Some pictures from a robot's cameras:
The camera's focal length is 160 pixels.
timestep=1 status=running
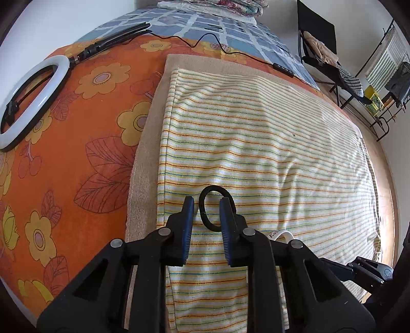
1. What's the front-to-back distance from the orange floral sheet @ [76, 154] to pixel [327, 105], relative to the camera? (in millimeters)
roughly 167 millimeters
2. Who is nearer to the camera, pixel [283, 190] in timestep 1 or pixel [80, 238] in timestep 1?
pixel [80, 238] in timestep 1
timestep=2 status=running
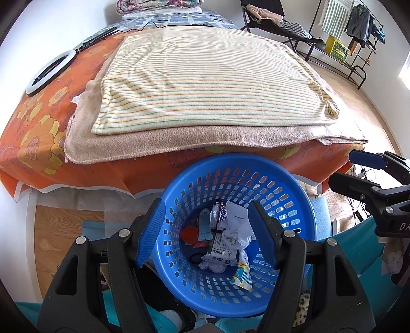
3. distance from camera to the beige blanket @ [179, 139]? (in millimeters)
roughly 189 millimeters
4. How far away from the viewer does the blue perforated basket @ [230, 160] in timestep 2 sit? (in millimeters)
roughly 246 millimeters
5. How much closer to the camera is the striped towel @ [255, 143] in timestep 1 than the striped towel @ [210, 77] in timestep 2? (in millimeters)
66 millimeters
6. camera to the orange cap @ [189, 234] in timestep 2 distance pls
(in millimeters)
roughly 380 millimeters
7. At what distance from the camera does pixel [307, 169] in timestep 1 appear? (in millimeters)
roughly 186 millimeters
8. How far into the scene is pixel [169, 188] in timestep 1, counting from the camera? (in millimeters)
roughly 138 millimeters
